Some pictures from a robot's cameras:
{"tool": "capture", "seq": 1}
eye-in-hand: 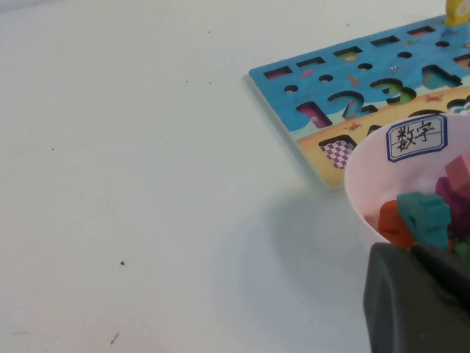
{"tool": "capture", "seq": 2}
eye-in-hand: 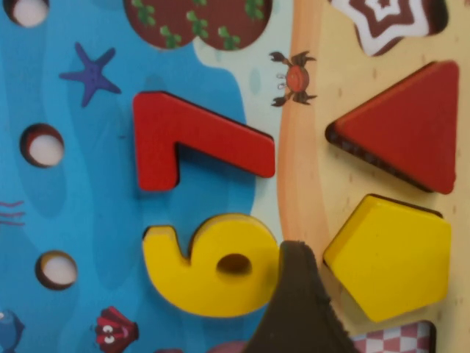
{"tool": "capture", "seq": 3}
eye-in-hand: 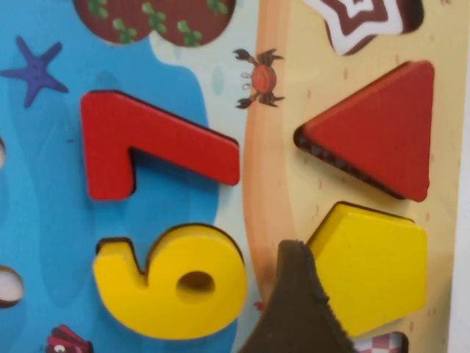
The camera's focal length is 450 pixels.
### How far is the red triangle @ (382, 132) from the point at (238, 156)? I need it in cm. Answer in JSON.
{"estimate_cm": 3.7}

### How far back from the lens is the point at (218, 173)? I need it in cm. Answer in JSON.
{"estimate_cm": 11.3}

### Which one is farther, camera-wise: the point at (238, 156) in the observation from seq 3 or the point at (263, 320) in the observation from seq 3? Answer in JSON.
{"estimate": "point at (238, 156) in the observation from seq 3"}

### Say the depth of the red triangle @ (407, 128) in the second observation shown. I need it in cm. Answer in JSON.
{"estimate_cm": 12.0}

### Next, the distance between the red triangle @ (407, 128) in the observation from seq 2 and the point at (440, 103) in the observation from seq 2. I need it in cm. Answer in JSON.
{"estimate_cm": 1.1}

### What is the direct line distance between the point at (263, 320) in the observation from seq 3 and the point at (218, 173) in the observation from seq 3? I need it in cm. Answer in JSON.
{"estimate_cm": 4.2}

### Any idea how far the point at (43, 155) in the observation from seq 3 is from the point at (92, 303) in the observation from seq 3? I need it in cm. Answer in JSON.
{"estimate_cm": 4.2}

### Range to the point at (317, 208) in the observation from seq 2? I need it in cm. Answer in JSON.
{"estimate_cm": 13.0}

